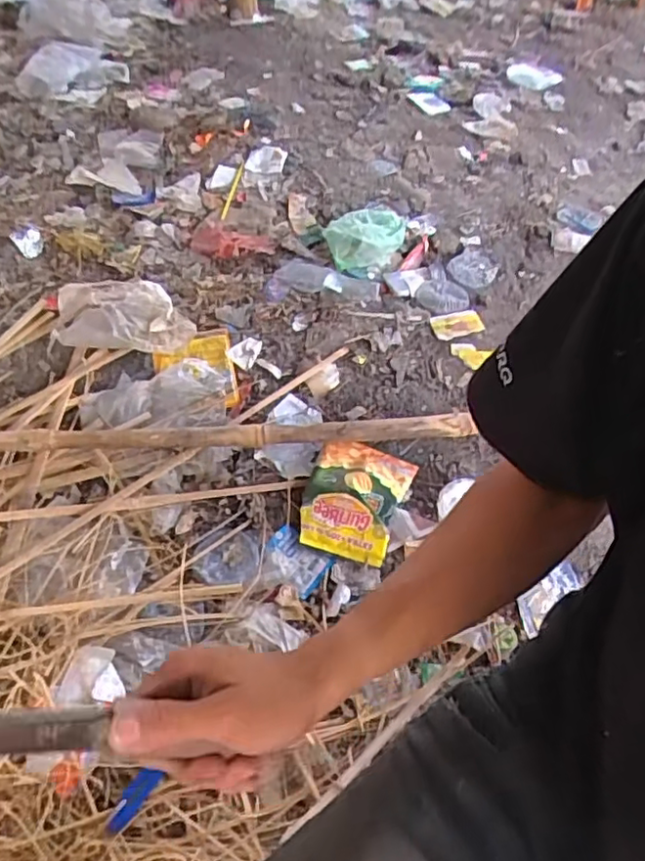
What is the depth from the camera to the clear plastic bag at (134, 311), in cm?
106.9
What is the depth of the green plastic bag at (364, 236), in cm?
126.3
